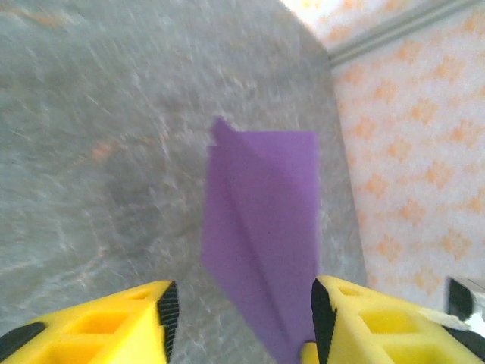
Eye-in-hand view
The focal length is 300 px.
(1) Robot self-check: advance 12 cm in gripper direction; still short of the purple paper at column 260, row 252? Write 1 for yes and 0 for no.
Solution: 0
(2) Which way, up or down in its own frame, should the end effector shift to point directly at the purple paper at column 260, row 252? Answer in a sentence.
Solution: In the gripper's own frame, pointing straight at the purple paper at column 260, row 252 requires the gripper to move down.
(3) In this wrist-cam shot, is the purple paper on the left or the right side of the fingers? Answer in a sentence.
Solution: To bring the tool in line with the purple paper, nudge it right.
